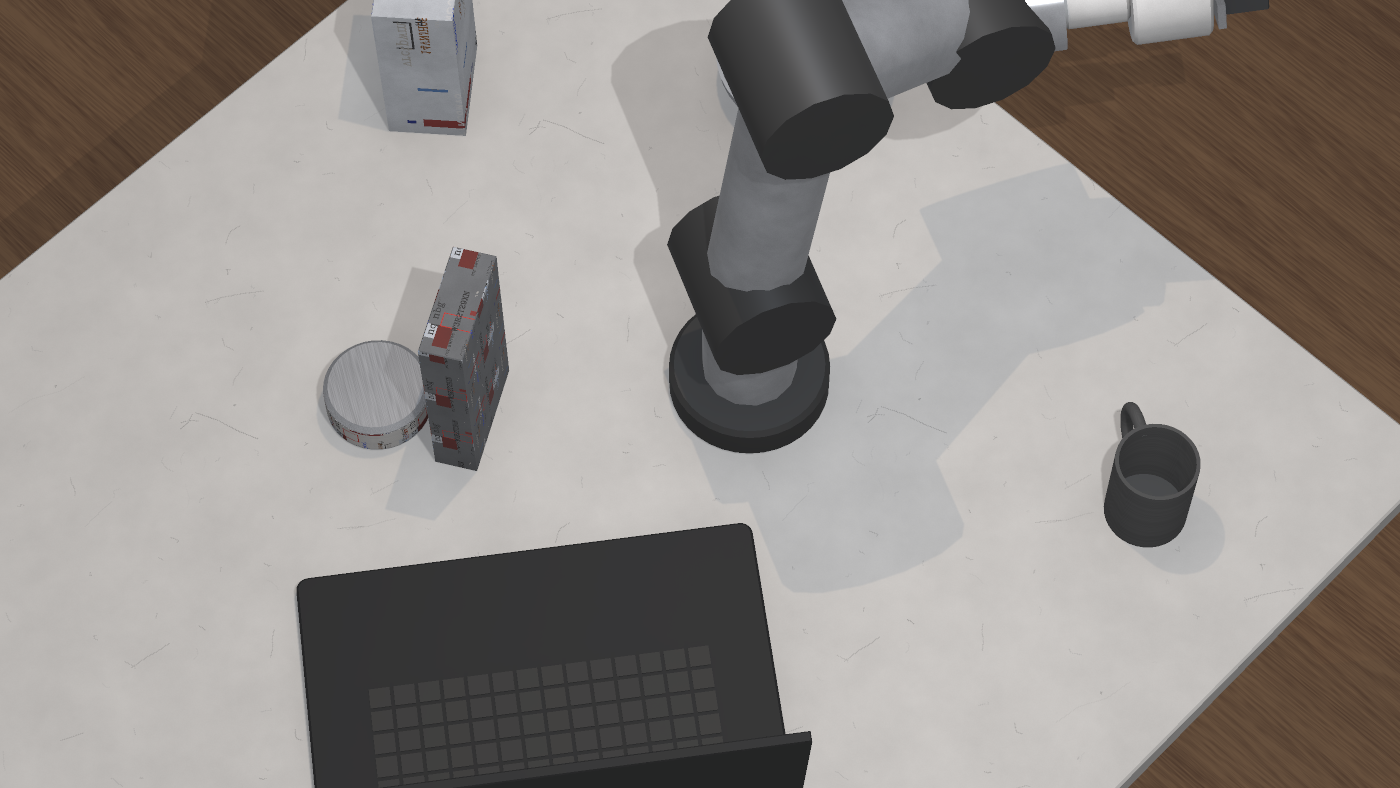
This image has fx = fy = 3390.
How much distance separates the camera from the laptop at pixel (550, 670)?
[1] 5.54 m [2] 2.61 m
[2] 2.61 m
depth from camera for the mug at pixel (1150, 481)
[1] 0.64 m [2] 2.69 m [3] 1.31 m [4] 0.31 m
[2] 2.69 m
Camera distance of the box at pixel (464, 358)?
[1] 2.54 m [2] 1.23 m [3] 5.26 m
[1] 2.54 m
